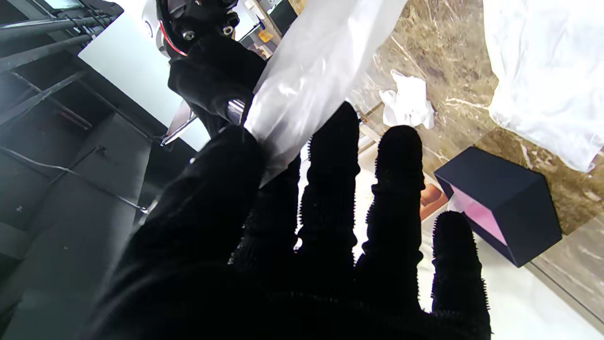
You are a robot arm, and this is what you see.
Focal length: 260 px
depth to the point at (376,77) ... 0.57 m
the point at (543,202) z-depth ... 0.32 m
the point at (543,202) → the point at (115,141) length ... 4.52 m
the point at (115,141) camera range ... 3.65 m
the point at (45,21) vs the point at (368,156) depth delta ... 2.60 m
3D distance between the point at (30,253) and the point at (45,21) ... 3.63 m
the point at (30,253) depth estimate ... 2.26 m
